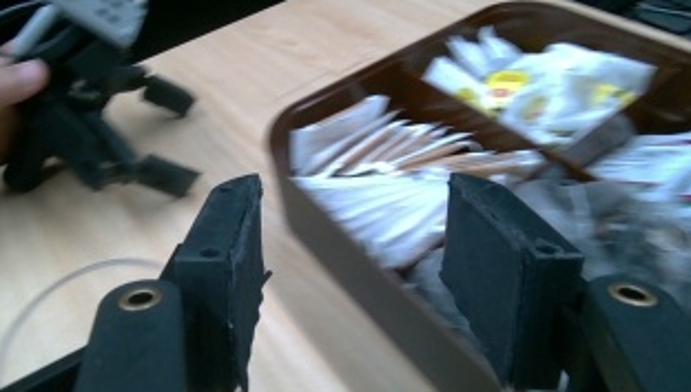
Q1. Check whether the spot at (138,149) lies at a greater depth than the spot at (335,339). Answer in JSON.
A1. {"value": true}

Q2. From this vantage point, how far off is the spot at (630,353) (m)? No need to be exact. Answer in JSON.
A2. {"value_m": 0.06}

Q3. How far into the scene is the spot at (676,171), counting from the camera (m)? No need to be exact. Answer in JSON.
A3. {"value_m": 0.26}

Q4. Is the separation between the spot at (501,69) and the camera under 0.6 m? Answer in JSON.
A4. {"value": true}

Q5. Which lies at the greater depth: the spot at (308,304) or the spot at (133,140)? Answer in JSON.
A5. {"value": "spot at (133,140)"}

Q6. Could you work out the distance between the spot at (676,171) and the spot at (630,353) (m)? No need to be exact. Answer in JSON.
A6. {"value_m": 0.25}

